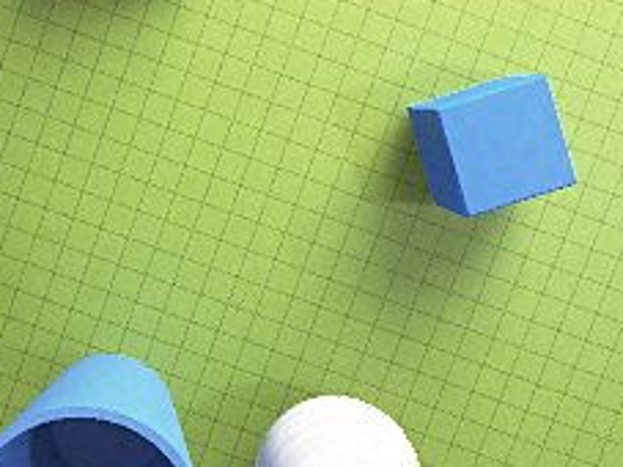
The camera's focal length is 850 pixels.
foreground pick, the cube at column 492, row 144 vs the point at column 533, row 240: cube at column 492, row 144
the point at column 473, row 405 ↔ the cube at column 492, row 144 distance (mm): 107
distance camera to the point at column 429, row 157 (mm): 309
